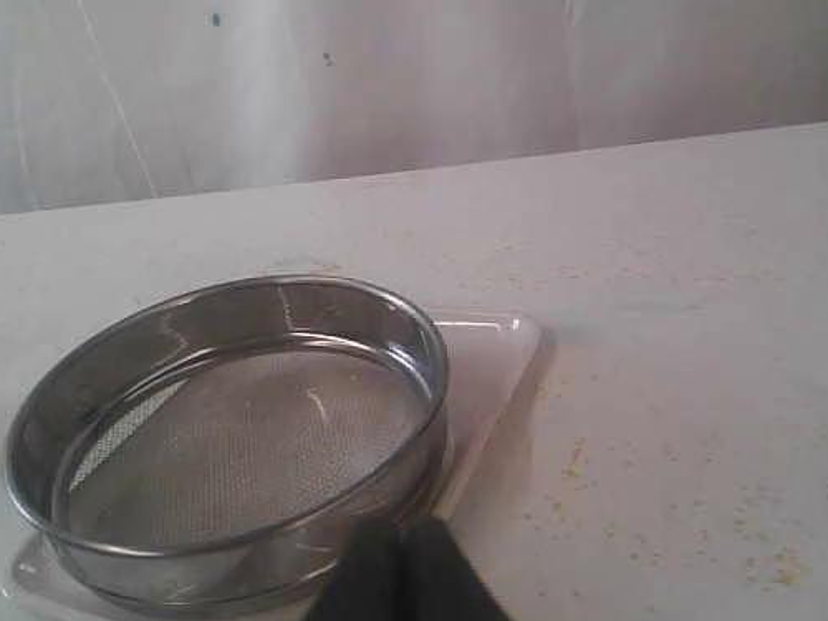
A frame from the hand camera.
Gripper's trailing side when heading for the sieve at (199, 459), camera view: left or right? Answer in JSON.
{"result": "right"}
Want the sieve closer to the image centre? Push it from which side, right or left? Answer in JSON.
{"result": "left"}
